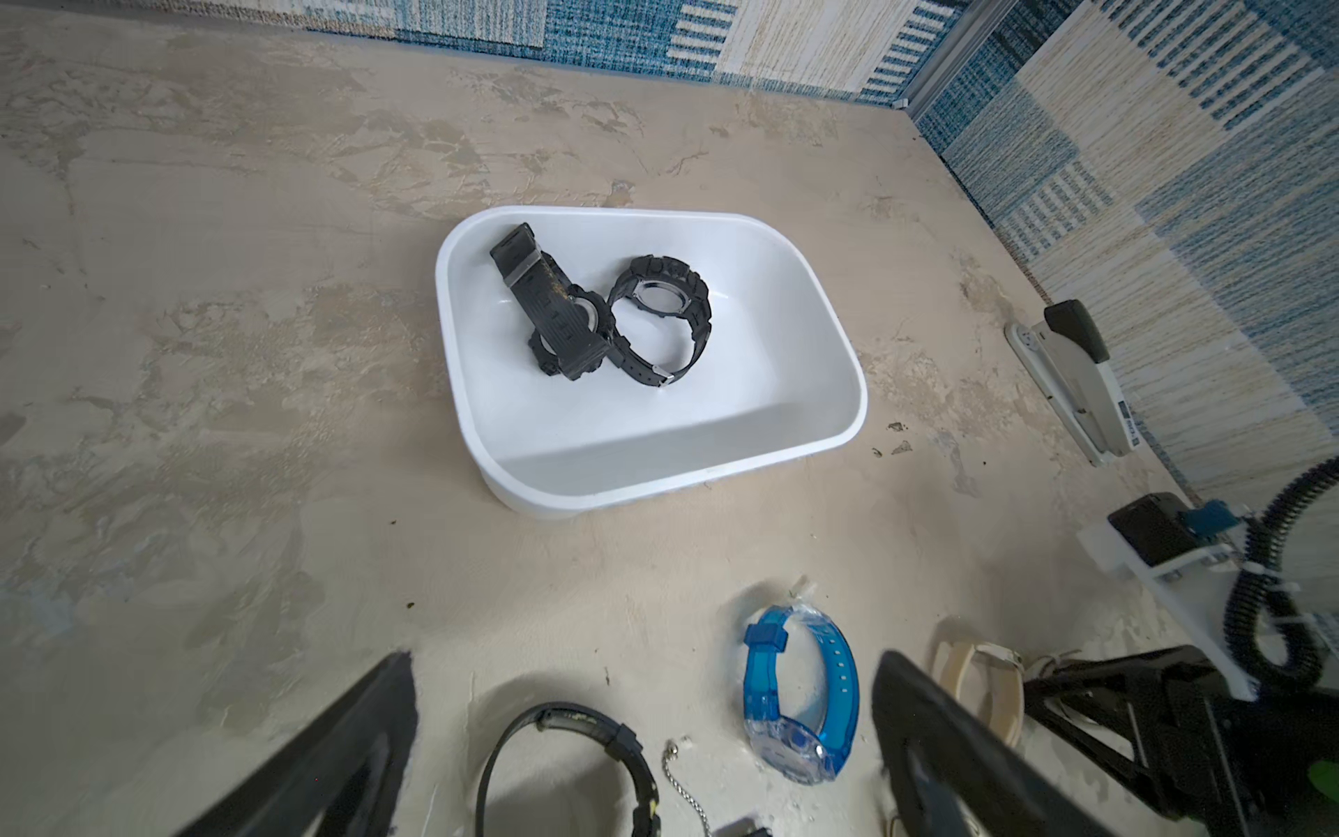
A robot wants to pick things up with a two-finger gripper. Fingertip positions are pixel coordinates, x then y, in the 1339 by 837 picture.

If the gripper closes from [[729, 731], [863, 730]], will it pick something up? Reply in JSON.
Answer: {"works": true}

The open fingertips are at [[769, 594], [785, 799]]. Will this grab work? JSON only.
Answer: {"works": true}

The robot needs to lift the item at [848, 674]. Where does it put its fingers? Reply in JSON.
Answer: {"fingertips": [[787, 594], [807, 799]]}

